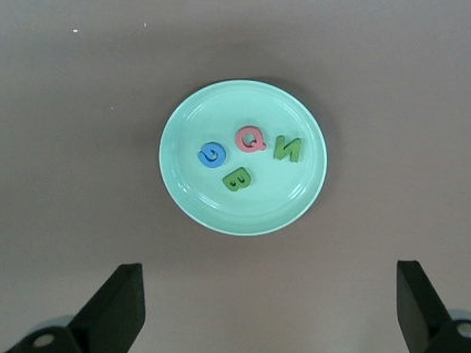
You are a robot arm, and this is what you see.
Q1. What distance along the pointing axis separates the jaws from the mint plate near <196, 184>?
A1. ~37.0 cm

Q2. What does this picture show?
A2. A round mint-green plate holding four colourful letter shapes sits on a plain grey surface, with two dark gripper fingers at the bottom corners.

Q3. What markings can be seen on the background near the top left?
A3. A few tiny white specks

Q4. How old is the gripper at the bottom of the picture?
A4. The photo can't show how old the gripper is.

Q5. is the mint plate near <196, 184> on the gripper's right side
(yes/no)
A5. No

